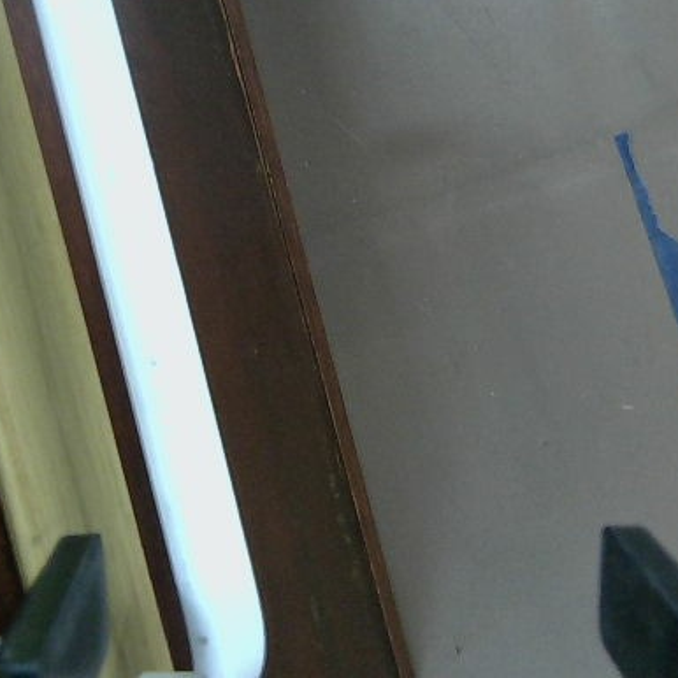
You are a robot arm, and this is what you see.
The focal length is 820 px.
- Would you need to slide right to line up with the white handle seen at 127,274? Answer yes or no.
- no
